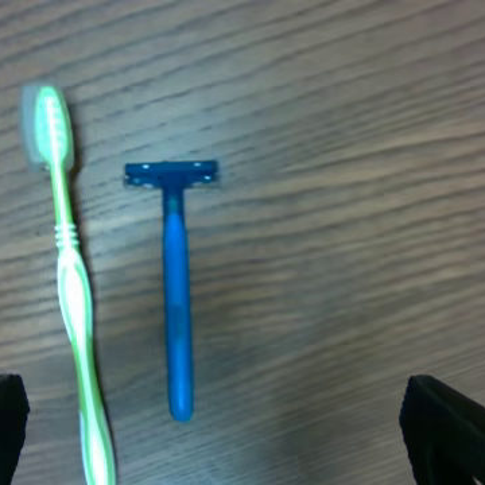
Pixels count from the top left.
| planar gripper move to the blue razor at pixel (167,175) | left: 0.7 in and up: 0.7 in |
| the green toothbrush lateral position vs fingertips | left: 2.6 in |
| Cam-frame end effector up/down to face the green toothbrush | up |
